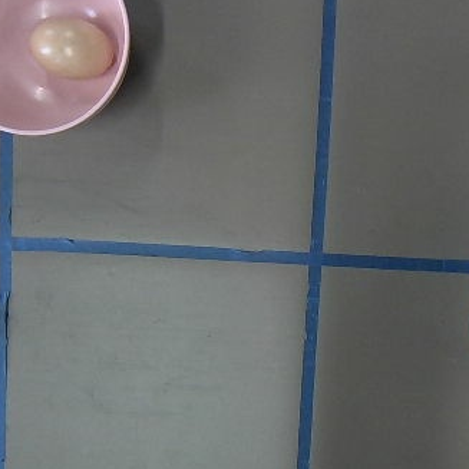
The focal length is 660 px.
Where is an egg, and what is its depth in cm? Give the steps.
Pixel: (73, 48)
Opposite edges: (68, 78), (76, 17)
Size in pixels = √((76 − 68)² + (78 − 17)²) = 62 px
True size ≈ 4.3 cm
Depth = focal length × true size ÷ size in pixels = 660 × 4.3 ÷ 62 = 45.8 cm
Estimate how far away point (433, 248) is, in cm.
50.7
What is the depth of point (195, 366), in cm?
51.5
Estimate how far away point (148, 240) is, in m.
0.51
